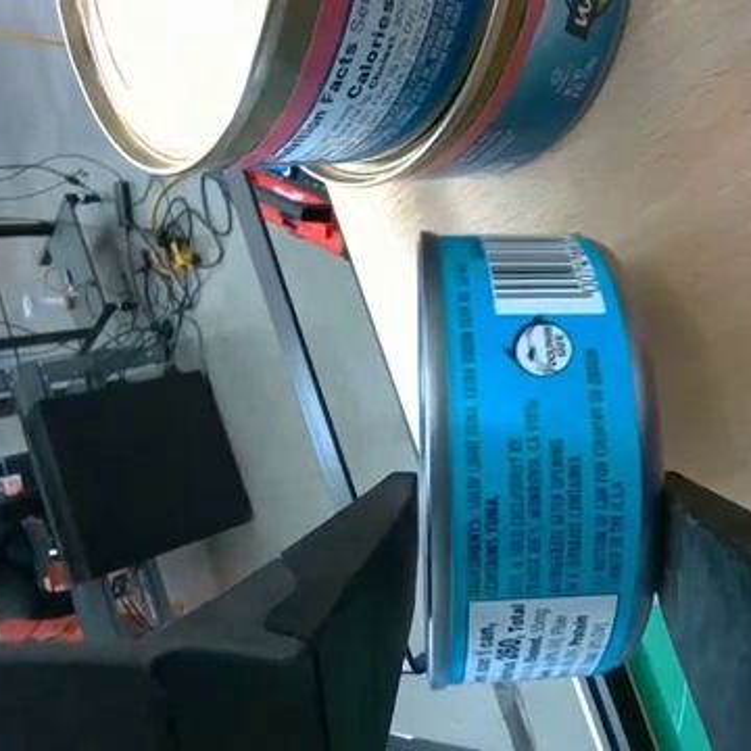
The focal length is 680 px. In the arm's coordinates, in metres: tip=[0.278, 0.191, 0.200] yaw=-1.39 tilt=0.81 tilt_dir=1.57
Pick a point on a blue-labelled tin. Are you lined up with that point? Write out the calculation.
Blue-labelled tin: at (530, 459)
Spot straight below the gripper: (535, 499)
Error right in the picture ≈ 0.009 m
Error up in the picture ≈ 0.012 m
Picture right, in the arm's axes = (cos(yaw), sin(yaw)) = (cos(-1.39), sin(-1.39)) = (0.180, -0.984)
Picture up, in the arm's axes = (-sin(yaw), cos(yaw)) = (0.984, 0.180)
Move = error right · picture right + error up · picture up = 0.009 · (0.180, -0.984) + 0.012 · (0.984, 0.180) = (0.013, -0.007) m
New position = tip + move = (0.278, 0.191) + (0.013, -0.007) = (0.291, 0.184) m
Distance to move = √(0.013² + (-0.007)²) = 0.015 m
Lined up (within 0.02 m)? 0.015 < 0.02, so yes
